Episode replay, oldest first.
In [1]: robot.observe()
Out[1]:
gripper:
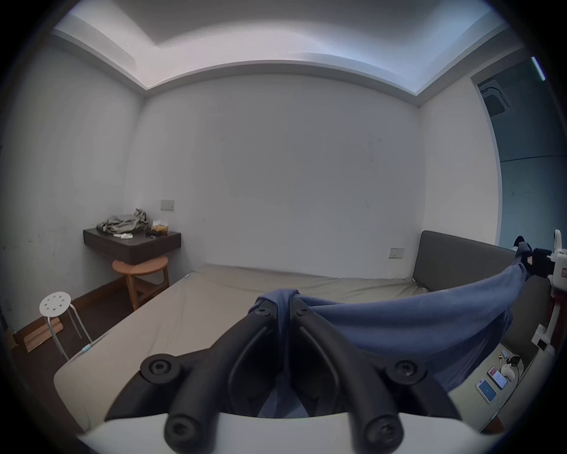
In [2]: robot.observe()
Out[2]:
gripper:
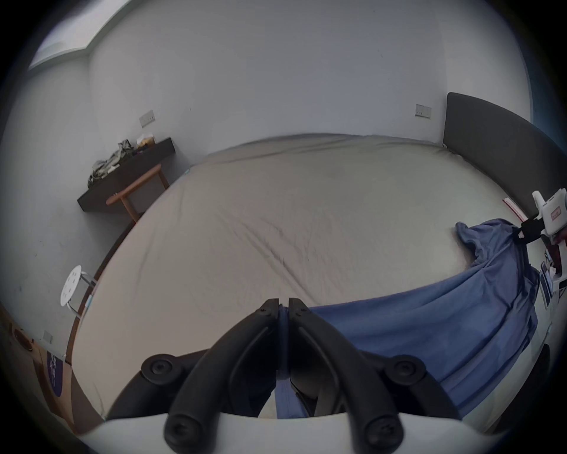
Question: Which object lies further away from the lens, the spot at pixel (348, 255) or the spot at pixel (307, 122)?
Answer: spot at pixel (307, 122)

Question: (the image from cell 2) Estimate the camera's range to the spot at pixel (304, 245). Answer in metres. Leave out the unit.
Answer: 0.35

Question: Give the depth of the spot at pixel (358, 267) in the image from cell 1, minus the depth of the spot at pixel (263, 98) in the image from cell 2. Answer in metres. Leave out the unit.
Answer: 0.47

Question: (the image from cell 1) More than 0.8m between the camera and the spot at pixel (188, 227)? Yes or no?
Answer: Yes.

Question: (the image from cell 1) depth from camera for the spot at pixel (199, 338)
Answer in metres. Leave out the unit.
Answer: 0.55

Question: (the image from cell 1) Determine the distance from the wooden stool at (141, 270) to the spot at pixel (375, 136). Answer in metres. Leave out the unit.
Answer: 2.08

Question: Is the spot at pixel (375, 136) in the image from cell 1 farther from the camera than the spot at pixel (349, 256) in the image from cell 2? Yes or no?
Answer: Yes.

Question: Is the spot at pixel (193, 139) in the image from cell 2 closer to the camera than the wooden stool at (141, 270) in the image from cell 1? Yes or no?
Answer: No.

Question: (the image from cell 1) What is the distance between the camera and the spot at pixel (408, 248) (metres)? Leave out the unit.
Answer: 1.32

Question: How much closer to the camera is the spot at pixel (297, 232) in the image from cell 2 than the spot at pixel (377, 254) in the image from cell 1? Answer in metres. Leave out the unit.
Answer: 0.96

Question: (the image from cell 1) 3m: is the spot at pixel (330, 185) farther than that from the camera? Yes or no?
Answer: No.

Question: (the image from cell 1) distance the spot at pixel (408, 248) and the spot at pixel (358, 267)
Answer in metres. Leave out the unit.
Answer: 0.56

